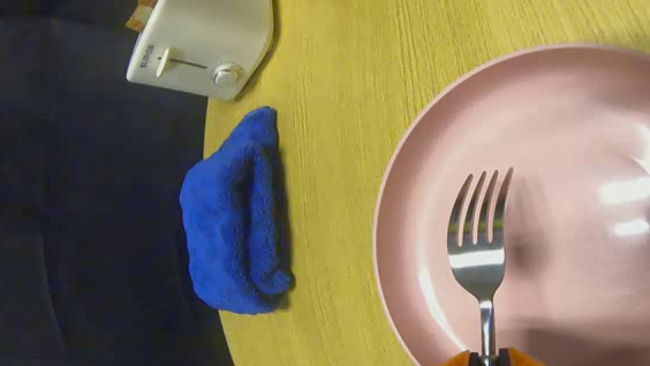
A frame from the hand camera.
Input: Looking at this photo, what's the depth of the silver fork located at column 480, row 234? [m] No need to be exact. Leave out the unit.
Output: 0.13
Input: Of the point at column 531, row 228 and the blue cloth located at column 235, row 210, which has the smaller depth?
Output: point at column 531, row 228
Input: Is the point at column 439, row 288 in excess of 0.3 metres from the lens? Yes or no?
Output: no
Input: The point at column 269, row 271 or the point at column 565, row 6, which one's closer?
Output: point at column 565, row 6
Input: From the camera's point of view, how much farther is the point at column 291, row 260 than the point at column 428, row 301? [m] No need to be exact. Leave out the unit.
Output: 0.13
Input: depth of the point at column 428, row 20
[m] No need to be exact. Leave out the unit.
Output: 0.23
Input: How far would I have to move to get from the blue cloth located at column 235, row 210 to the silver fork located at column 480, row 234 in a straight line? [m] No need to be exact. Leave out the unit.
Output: 0.22
